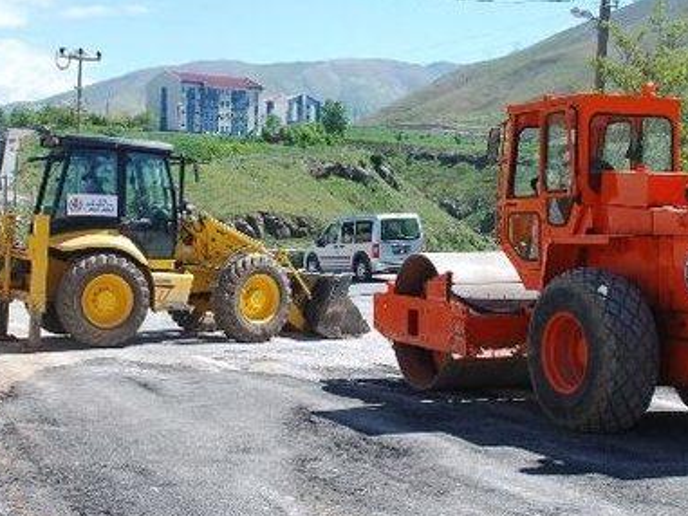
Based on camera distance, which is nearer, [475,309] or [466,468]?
[466,468]

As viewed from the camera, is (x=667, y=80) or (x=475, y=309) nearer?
(x=475, y=309)

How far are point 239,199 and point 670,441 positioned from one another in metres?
48.7

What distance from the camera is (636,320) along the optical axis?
928 cm

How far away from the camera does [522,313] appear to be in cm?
1115

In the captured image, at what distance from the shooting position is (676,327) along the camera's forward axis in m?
9.56

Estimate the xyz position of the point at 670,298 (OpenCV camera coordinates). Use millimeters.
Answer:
(2584, 322, 9608)

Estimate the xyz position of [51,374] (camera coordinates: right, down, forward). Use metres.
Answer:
(-3.30, 1.31, 13.40)

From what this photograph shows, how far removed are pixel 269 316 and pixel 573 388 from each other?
25.8 feet

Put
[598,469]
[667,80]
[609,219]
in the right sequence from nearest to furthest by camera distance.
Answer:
1. [598,469]
2. [609,219]
3. [667,80]

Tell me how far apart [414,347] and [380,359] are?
280cm

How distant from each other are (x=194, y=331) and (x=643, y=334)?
1010 centimetres

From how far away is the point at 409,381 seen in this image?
12437mm

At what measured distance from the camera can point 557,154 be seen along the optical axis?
10972 mm

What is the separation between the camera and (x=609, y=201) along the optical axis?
10.3 meters

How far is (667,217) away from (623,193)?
0.64m

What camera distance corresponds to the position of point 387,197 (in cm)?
6760

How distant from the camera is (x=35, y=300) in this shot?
1545 cm

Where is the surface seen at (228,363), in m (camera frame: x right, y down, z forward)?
(-1.40, 1.28, 14.45)

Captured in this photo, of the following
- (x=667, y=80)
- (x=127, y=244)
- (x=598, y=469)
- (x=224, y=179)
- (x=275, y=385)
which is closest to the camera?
(x=598, y=469)

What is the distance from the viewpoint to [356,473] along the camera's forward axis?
8323mm

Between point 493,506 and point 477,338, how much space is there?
3.74 meters

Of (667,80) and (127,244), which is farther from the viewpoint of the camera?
(667,80)
